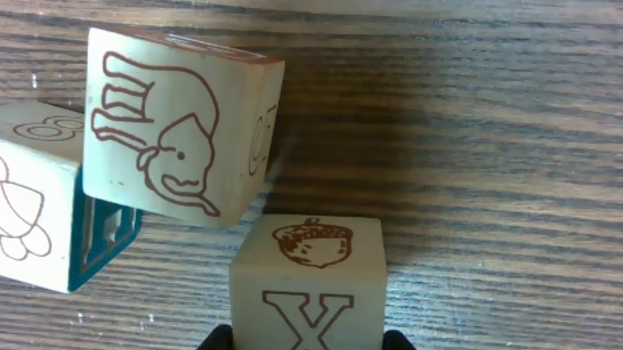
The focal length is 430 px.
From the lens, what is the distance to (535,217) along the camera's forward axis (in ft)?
0.338

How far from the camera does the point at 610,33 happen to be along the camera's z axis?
0.090 m

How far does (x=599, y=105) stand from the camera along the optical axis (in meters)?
0.095

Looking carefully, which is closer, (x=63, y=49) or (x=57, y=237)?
(x=57, y=237)

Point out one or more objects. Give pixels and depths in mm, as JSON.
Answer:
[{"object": "acorn", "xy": [314, 244], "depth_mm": 93}, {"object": "elephant cube", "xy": [181, 128], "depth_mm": 75}, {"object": "bee cube", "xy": [0, 201], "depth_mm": 83}]

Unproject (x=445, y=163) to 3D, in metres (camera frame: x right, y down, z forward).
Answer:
(0.032, -0.003, 0.102)

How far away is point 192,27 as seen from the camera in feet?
0.328

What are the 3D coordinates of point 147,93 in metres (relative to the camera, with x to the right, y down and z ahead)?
(-0.028, -0.014, 0.074)

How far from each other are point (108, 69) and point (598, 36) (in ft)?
0.319

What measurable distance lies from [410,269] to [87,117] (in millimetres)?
81

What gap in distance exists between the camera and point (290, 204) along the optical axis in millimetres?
109

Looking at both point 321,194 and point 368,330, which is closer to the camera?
point 368,330

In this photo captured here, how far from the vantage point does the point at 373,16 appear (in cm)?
9.5

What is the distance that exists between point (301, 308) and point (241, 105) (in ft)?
0.129

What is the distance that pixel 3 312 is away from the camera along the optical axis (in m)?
0.129

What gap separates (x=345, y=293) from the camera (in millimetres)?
81

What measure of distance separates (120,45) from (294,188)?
2.01 inches
